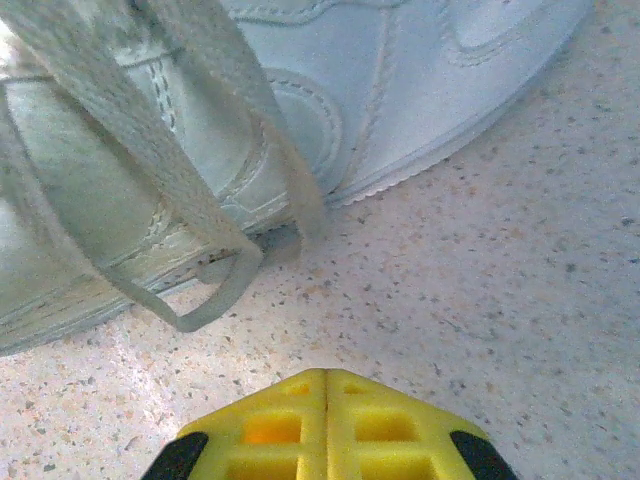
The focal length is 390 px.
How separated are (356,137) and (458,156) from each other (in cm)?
6.7

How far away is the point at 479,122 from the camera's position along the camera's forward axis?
136 mm

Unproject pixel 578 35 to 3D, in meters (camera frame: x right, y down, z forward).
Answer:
(0.108, -0.088, 0.163)

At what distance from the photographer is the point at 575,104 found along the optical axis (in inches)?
6.34

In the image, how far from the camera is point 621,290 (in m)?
0.158

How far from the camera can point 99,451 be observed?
0.143m

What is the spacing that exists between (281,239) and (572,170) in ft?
0.402

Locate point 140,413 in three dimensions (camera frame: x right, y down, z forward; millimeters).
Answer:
(-68, 63, 145)

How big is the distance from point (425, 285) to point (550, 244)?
0.179 feet

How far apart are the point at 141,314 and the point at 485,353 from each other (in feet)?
0.440

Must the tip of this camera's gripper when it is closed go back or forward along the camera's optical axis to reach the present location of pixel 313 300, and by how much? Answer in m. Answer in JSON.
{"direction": "forward", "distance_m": 0.058}

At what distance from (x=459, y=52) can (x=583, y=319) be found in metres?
0.118

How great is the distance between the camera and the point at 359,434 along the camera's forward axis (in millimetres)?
72

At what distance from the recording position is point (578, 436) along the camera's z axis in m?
0.155

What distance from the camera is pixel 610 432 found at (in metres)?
0.155

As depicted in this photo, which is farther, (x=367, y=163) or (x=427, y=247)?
(x=427, y=247)

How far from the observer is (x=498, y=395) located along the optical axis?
15.3 cm

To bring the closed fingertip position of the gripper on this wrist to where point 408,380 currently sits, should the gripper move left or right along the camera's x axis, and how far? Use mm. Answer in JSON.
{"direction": "right", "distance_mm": 32}

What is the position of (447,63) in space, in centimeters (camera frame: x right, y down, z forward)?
(3.6, -5.1, 11.0)

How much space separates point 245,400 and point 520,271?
126 millimetres

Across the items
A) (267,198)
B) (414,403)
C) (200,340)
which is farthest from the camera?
(200,340)

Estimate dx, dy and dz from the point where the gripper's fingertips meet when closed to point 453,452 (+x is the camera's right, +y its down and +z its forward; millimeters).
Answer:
(18, -4, -36)

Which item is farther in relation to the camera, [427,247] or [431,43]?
[427,247]

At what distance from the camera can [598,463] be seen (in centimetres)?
15.5

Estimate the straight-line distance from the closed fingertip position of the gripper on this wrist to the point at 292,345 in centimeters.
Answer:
5.8

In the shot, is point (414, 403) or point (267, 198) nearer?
point (414, 403)

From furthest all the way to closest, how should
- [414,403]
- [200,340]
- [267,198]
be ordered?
[200,340] > [267,198] > [414,403]
